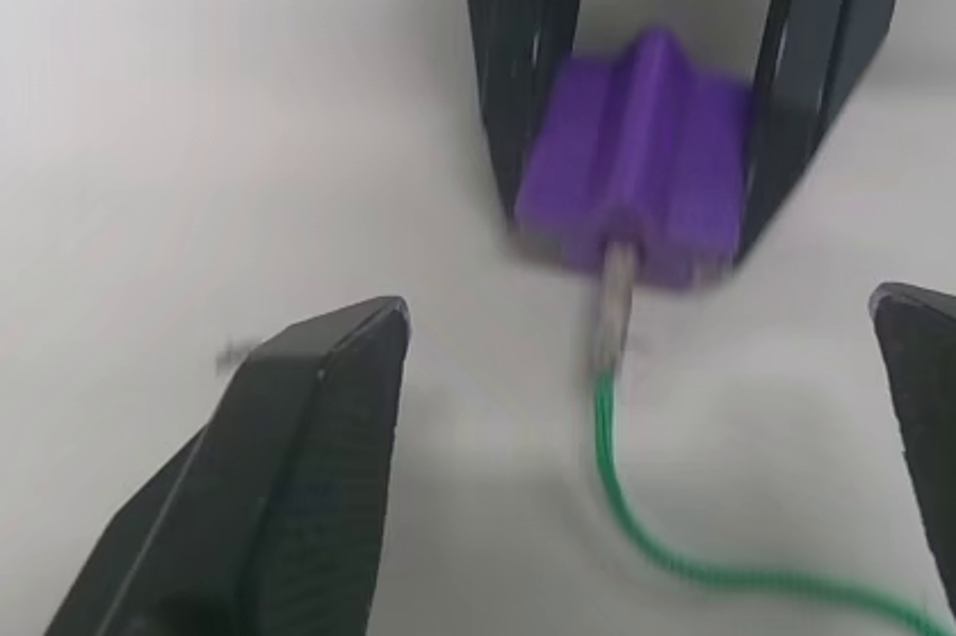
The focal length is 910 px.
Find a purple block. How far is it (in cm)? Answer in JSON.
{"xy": [635, 162], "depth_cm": 12.0}
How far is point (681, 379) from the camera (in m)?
0.128
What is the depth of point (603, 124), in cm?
12.8
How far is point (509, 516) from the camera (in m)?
0.116
